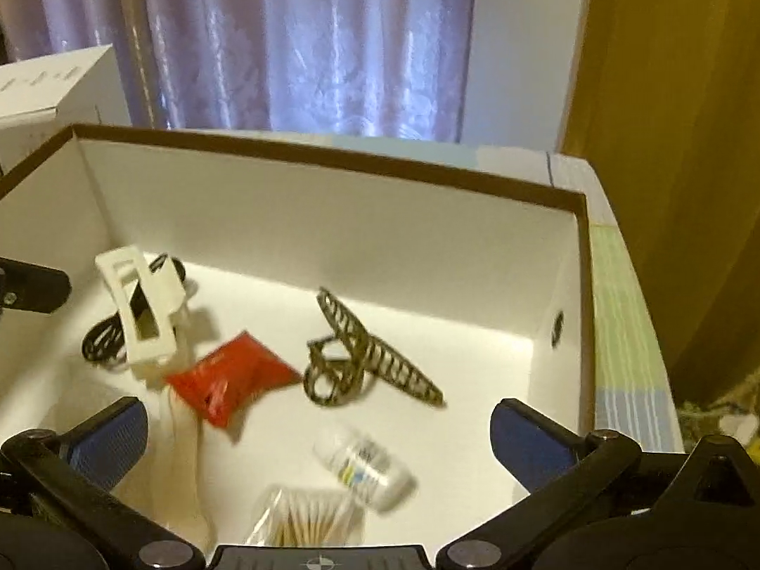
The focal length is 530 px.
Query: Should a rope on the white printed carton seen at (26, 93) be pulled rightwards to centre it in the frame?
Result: Yes
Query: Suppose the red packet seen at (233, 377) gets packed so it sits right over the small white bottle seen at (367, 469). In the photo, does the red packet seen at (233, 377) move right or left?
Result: Right
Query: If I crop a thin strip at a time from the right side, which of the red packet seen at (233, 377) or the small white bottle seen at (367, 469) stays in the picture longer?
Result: The red packet
